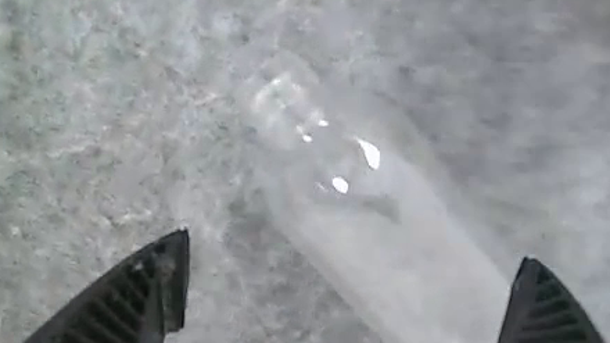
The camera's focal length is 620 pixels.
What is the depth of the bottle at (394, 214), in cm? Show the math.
True size: about 4.7 cm
Edge pixels: (327, 279), (443, 169)
Size in pixels = sqrt((443 - 327)^2 + (279 - 169)^2) = 160 px
Depth = focal length * true size / size in pixels = 620 * 4.7 / 160 = 18.2 cm
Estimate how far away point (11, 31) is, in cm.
14.9
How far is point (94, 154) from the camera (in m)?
0.163
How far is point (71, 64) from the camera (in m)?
0.154
